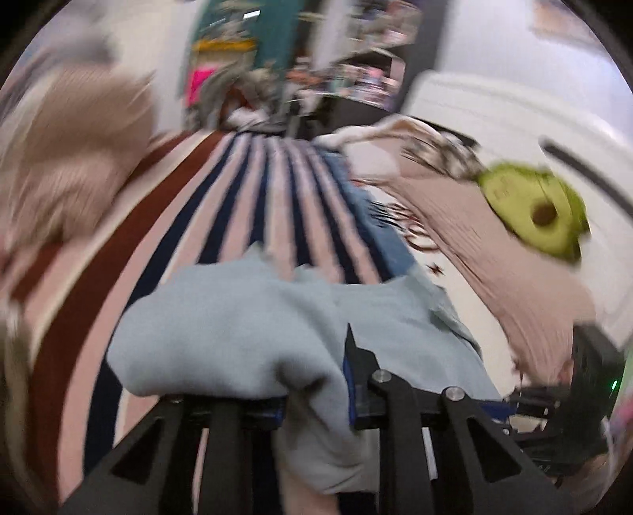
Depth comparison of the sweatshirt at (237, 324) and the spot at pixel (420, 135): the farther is the spot at pixel (420, 135).
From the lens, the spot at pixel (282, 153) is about 831 millimeters away.
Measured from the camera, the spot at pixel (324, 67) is 2099 millimeters away.
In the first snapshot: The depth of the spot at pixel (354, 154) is 820 millimeters.
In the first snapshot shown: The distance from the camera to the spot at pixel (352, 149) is 858 millimeters.
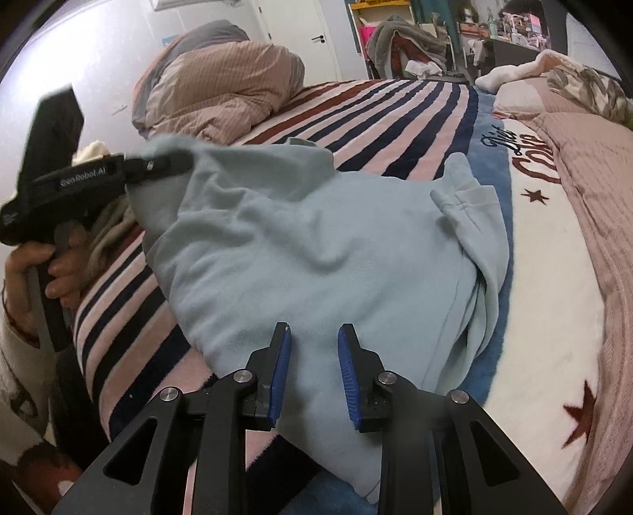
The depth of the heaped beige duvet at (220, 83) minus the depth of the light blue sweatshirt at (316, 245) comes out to 348 millimeters.
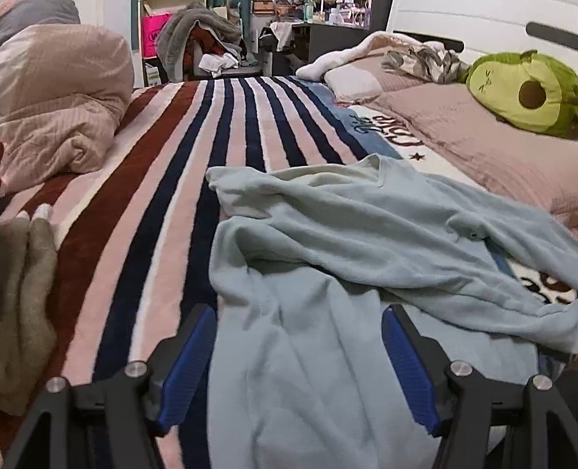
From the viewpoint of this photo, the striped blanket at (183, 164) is 492 millimeters away.
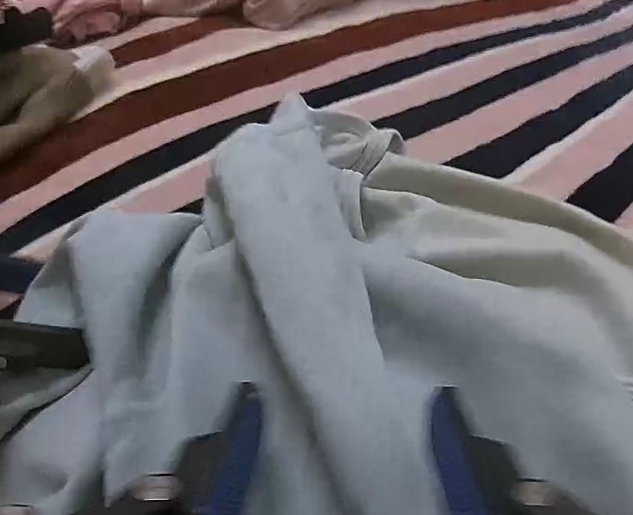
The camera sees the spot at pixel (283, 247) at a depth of 163 millimeters.
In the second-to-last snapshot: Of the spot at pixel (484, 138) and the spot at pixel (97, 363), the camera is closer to the spot at pixel (97, 363).
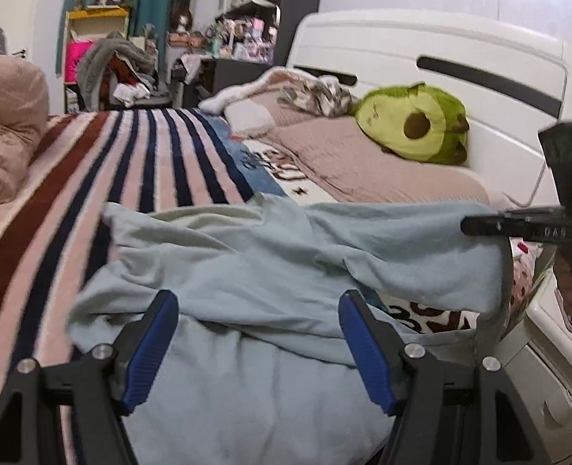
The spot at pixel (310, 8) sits 1347 millimeters from the camera.
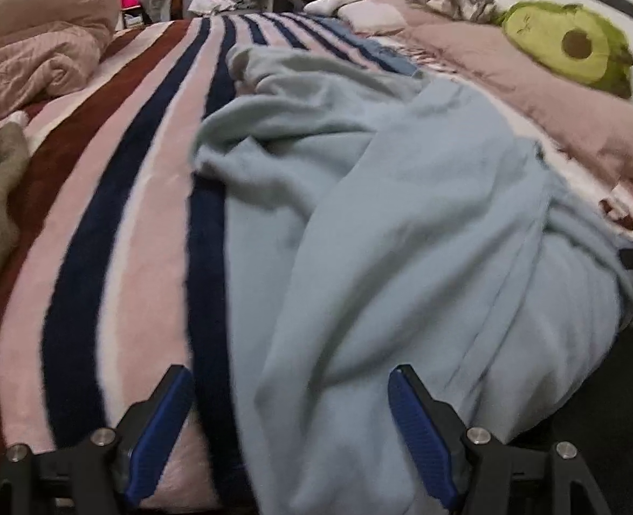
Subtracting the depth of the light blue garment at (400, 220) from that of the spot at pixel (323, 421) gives -35 millimeters.
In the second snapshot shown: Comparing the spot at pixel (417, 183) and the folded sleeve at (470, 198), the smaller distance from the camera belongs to the folded sleeve at (470, 198).
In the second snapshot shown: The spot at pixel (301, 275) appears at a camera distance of 148 millimeters.
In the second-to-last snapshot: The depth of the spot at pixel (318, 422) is 207 millimeters.
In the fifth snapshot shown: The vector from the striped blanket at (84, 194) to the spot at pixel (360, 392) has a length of 556 millimeters.
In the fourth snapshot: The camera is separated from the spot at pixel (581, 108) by 357 millimeters.
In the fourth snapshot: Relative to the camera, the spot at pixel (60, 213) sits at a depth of 266 millimeters.
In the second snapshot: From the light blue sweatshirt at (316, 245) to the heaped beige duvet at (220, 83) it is 668 millimeters.
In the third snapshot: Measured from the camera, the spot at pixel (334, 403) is 178 millimeters away.
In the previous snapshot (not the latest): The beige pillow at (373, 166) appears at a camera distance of 642 millimeters.
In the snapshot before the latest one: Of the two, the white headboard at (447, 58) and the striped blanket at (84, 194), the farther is the white headboard.
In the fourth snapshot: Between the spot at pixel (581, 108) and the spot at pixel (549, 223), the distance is 203 millimeters.
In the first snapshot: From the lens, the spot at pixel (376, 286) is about 326 millimeters away.
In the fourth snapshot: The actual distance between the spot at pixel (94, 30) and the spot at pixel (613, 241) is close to 586 millimeters.
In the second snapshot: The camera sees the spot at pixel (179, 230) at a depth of 160 millimeters.
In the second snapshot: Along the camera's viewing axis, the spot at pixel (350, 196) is 209 millimeters out.
